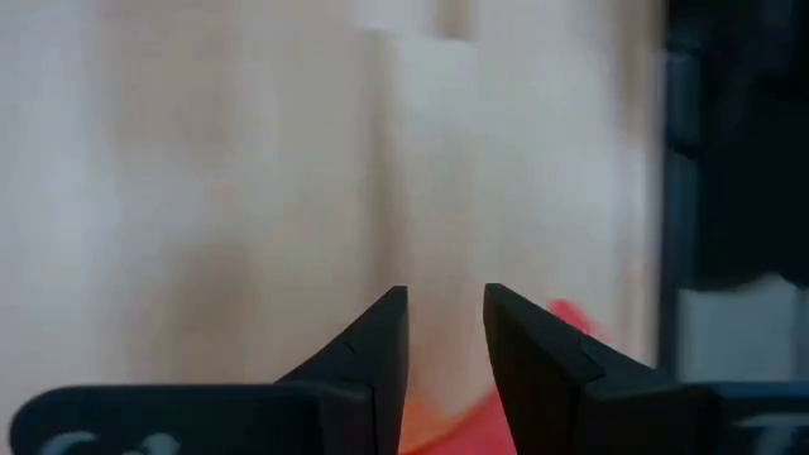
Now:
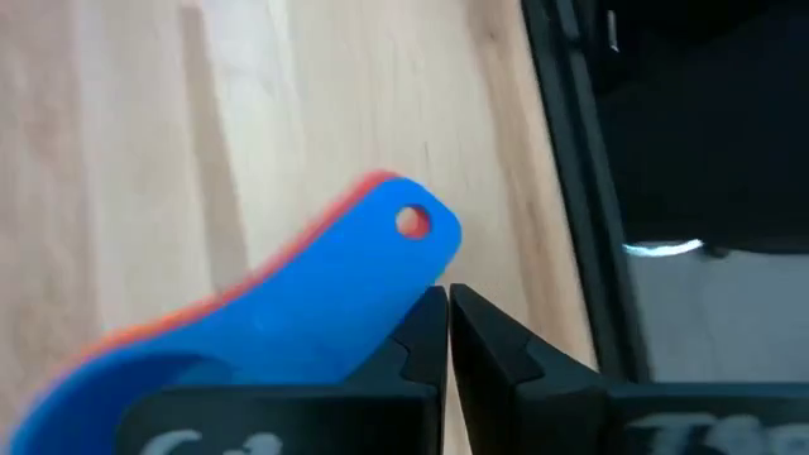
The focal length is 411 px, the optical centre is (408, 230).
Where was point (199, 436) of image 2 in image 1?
on the gripper
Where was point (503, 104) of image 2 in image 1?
[617, 183]
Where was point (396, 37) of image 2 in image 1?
[549, 100]
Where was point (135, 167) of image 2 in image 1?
[286, 180]
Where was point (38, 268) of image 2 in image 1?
[165, 275]
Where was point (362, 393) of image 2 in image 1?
on the gripper
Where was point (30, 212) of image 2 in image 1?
[160, 211]
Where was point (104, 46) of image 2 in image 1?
[264, 31]
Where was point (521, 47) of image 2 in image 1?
[640, 136]
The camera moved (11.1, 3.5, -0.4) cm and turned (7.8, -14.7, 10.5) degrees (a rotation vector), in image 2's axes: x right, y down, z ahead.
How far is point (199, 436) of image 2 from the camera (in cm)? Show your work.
In image 1: it moves with the camera, so can't triangulate
Depth ≈ 3.6 cm
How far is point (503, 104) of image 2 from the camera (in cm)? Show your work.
In image 1: (617, 183)
Lens distortion: small
Corrected for the turn = (617, 183) rotated by (-7.8, 14.7, -10.5) degrees = (759, 181)
Shift in x = 759 − 503 = 256 px
Pixels from centre = 759 − 408 = 351 px
Depth = (focal length × move right − pixels from centre × move ahead) / shift = (411 × 11.1 − 351 × (-0.4)) / 256 = (4562.1 − (-140.4)) / 256 = 4702.5 / 256 = 18.4 cm
